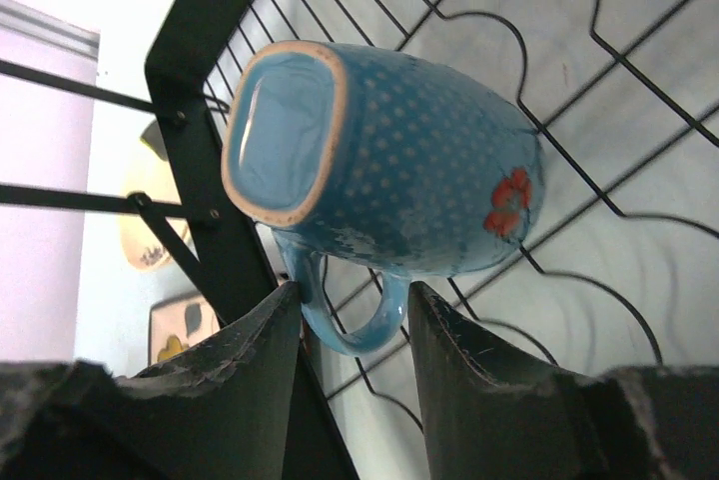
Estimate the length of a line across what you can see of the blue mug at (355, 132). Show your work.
Actual size ≈ 8.6 cm
Opposite edges: (292, 41), (455, 274)
Size in the image = √((455 - 292)² + (274 - 41)²) = 284 px
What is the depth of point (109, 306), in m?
0.516
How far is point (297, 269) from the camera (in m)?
0.137
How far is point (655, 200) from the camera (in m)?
0.148
